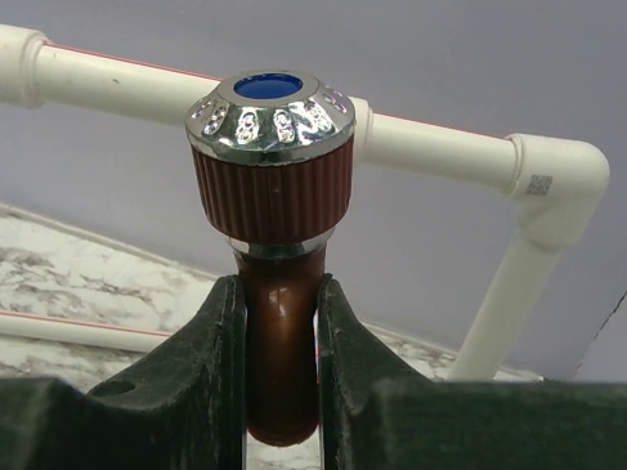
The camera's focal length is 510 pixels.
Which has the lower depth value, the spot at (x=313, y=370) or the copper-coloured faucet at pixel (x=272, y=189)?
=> the copper-coloured faucet at pixel (x=272, y=189)
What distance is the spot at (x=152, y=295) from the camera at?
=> roughly 66.1 centimeters
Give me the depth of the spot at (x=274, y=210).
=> roughly 10.7 centimeters
